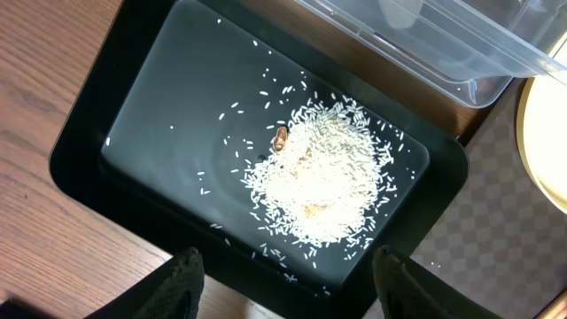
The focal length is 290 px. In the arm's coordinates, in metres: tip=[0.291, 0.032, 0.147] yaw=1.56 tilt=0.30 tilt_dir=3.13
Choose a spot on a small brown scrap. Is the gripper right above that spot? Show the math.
Small brown scrap: pixel (279, 140)
Going straight down, the gripper lands at: (284, 172)
Error right in the picture ≈ -0.004 m
Error up in the picture ≈ 0.028 m
Picture right, in the arm's axes = (cos(yaw), sin(yaw)) = (cos(1.56), sin(1.56)) = (0.011, 1.000)
Picture up, in the arm's axes = (-sin(yaw), cos(yaw)) = (-1.000, 0.011)
Move = error right * picture right + error up * picture up = -0.004 * (0.011, 1.000) + 0.028 * (-1.000, 0.011) = (-0.028, -0.004) m
New position = tip + move = (0.291, 0.032) + (-0.028, -0.004) = (0.263, 0.028) m
Distance to move = sqrt((-0.028)^2 + (-0.004)^2) = 0.028 m
Lined up (within 0.02 m)? 0.028 >= 0.02, so no
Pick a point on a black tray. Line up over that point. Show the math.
Black tray: pixel (80, 151)
Going straight down, the gripper lands at: (284, 172)
Error right in the picture ≈ -0.167 m
Error up in the picture ≈ 0.018 m
Picture right, in the arm's axes = (cos(yaw), sin(yaw)) = (cos(1.56), sin(1.56)) = (0.011, 1.000)
Picture up, in the arm's axes = (-sin(yaw), cos(yaw)) = (-1.000, 0.011)
Move = error right * picture right + error up * picture up = -0.167 * (0.011, 1.000) + 0.018 * (-1.000, 0.011) = (-0.020, -0.167) m
New position = tip + move = (0.291, 0.032) + (-0.020, -0.167) = (0.271, -0.135) m
Distance to move = sqrt((-0.020)^2 + (-0.167)^2) = 0.168 m
Lined up already (within 0.02 m)? 0.168 >= 0.02, so no
